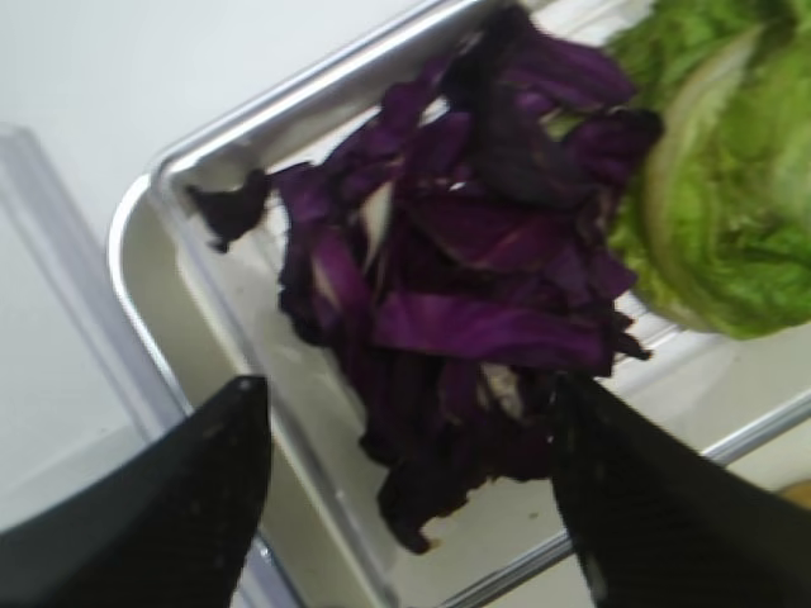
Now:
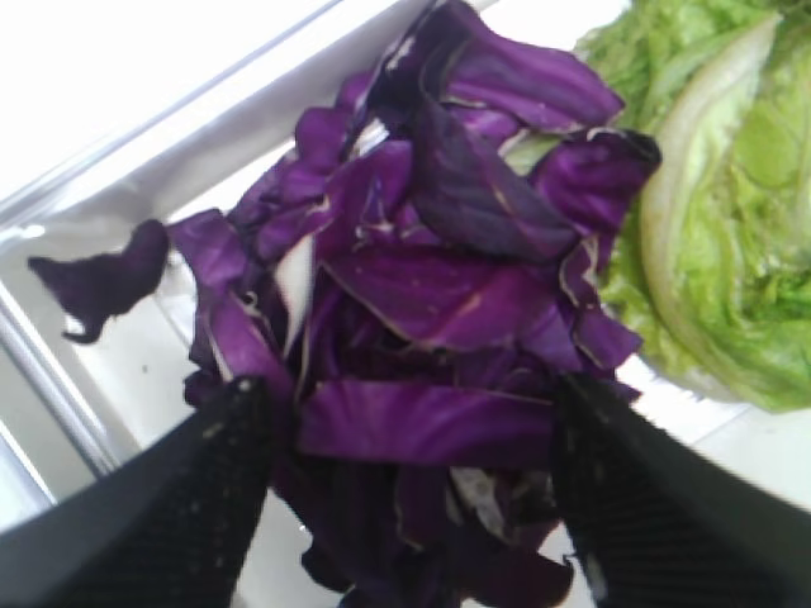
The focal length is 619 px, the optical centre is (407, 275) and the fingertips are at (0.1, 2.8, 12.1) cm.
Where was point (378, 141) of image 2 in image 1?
[443, 112]
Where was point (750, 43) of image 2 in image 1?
[739, 45]
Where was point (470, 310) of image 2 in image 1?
[508, 243]
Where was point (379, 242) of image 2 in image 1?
[437, 192]
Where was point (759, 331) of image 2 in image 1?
[729, 267]
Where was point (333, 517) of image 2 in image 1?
[391, 399]
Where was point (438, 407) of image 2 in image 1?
[480, 316]
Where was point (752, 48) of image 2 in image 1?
[739, 49]
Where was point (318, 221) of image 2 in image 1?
[393, 172]
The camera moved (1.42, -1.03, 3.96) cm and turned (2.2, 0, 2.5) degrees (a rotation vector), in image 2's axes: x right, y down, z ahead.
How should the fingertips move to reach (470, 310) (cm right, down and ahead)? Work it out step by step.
Match in image 1: (508, 243)
Lens distortion: small
Without the rotation = (508, 243) rotated by (-2.2, 0, -2.5) degrees = (507, 262)
Parallax in y = 262 - 310 = -48 px
Pixels from centre = 262 - 275 = -13 px
Depth = (focal length * move down - pixels from centre * move ahead) / parallax = (619 * (-1.03) - (-13) * 3.96) / (-48) = (-637.57 - (-51.48)) / (-48) = -586.09 / (-48) = 12.2 cm
Right of the camera = (x - centre x) * depth / focal length = (470 - 407) * 12.2 / 619 = 1.2 cm
Down from the camera = (y - centre y) * depth / focal length = (310 - 275) * 12.2 / 619 = 0.7 cm
From the fingertips = (right, down, depth) - fingertips = (1.2, 0.7, 12.2) - (0.1, 2.8, 12.1) = (1.1, -2.1, 0.1) cm
Between the fingers? no
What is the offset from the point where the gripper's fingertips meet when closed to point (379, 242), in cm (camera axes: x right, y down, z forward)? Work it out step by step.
Match in image 1: (437, 192)
Lens distortion: small
Without the rotation = (437, 192) rotated by (-2.2, 0, -2.5) degrees = (434, 215)
Parallax in x = 434 - 379 = 55 px
Pixels from centre = 434 - 407 = 27 px
Depth = (focal length * move right - pixels from centre * move ahead) / parallax = (619 * 1.42 - 27 * 3.96) / 55 = (878.98 - 106.92) / 55 = 772.06 / 55 = 14.0 cm
Right of the camera = (x - centre x) * depth / focal length = (379 - 407) * 14.0 / 619 = -0.6 cm
Down from the camera = (y - centre y) * depth / focal length = (242 - 275) * 14.0 / 619 = -0.7 cm
From the fingertips = (right, down, depth) - fingertips = (-0.6, -0.7, 14.0) - (0.1, 2.8, 12.1) = (-0.7, -3.5, 1.9) cm
Between the fingers? no
